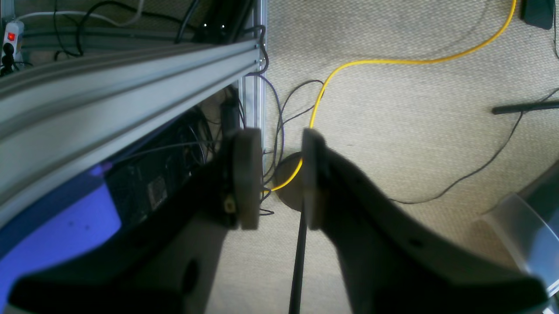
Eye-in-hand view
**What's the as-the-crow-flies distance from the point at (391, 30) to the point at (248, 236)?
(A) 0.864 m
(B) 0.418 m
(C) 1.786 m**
A

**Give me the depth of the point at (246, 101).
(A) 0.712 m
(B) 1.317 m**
A

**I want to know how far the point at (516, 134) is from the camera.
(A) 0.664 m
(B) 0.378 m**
A

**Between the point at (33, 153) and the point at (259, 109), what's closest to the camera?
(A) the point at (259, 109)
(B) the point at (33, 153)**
B

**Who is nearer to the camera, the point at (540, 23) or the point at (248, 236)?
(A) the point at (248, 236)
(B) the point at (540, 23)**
B

